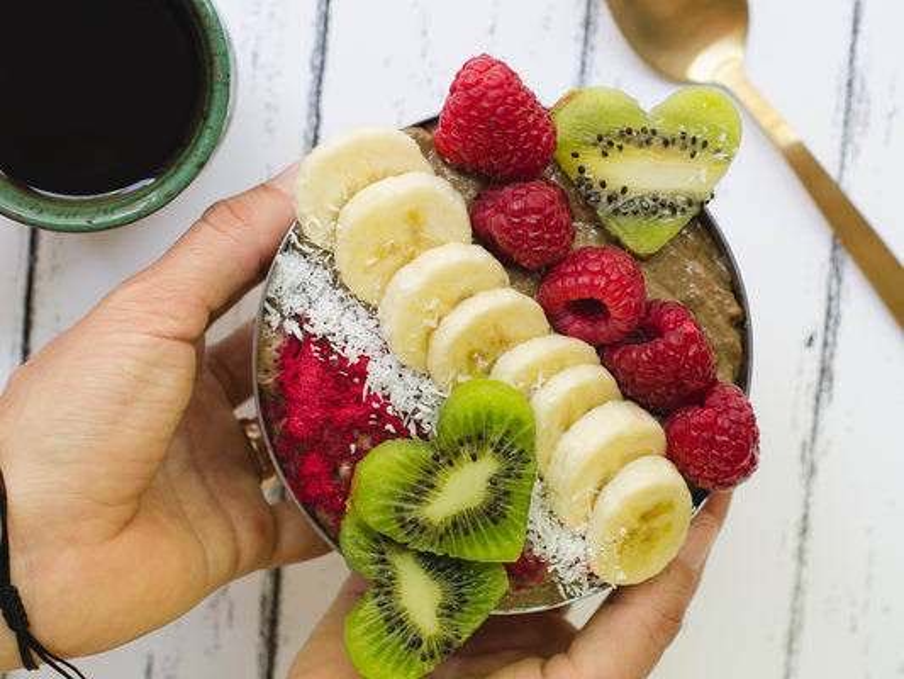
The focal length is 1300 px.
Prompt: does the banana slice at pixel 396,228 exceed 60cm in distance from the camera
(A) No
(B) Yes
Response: (A) No

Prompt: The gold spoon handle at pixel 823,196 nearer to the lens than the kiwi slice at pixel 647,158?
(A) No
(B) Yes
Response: (A) No

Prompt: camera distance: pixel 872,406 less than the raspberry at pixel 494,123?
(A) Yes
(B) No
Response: (B) No

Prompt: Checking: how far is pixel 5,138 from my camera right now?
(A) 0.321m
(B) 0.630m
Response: (A) 0.321m

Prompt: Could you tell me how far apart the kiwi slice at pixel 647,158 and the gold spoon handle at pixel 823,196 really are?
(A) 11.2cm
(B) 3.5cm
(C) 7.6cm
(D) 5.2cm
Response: (C) 7.6cm

